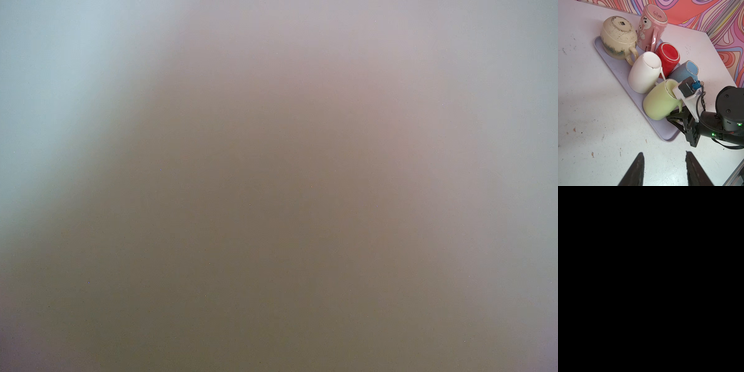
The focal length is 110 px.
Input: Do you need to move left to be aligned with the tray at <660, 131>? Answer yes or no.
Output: yes
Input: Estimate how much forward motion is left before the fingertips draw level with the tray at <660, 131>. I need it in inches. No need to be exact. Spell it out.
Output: seven inches
